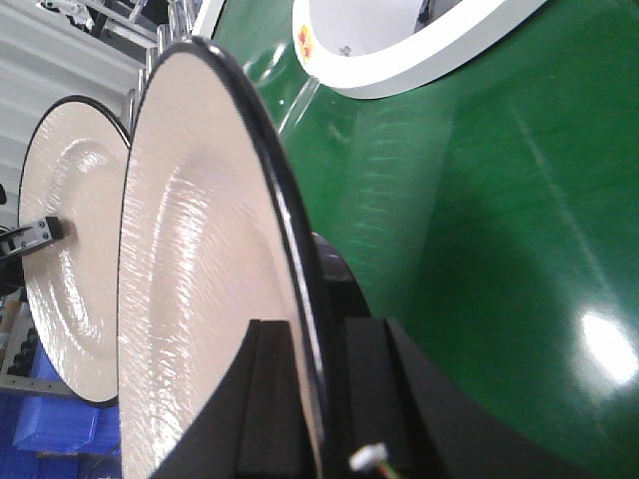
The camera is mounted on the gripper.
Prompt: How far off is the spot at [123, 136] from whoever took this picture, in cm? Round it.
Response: approximately 32 cm

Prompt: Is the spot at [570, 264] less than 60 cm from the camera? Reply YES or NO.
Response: YES

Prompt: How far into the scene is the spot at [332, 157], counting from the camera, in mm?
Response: approximately 641 mm

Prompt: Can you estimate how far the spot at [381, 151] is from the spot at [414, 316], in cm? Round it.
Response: approximately 20 cm

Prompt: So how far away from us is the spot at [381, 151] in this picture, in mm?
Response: approximately 556 mm

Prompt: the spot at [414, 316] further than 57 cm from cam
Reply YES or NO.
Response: NO

